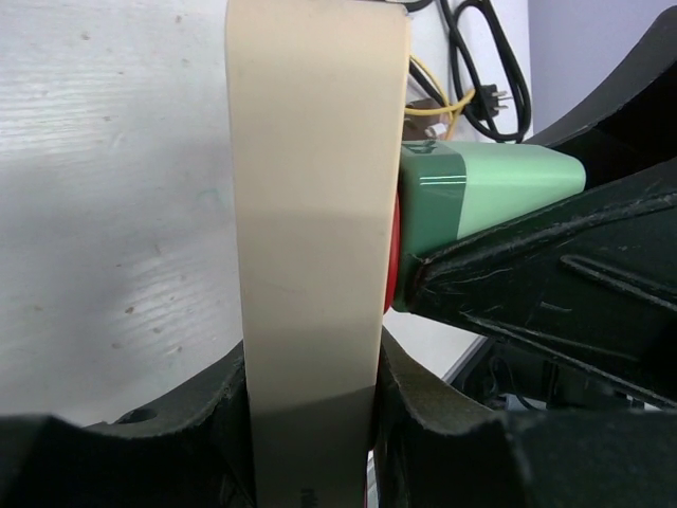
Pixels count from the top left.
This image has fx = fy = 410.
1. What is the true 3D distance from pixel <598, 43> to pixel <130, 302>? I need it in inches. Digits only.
27.0
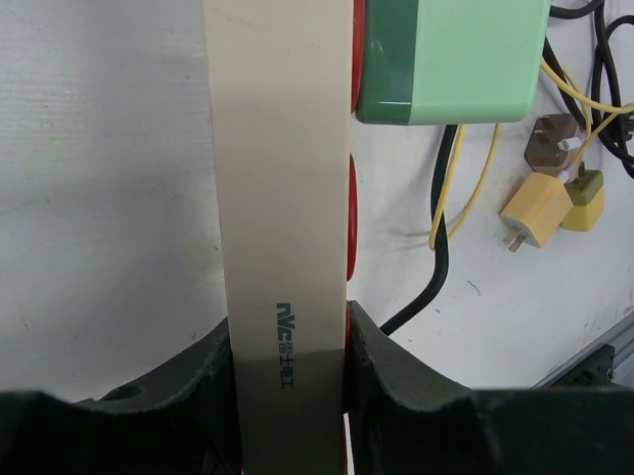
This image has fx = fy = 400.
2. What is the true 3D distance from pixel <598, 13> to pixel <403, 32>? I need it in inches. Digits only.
14.6
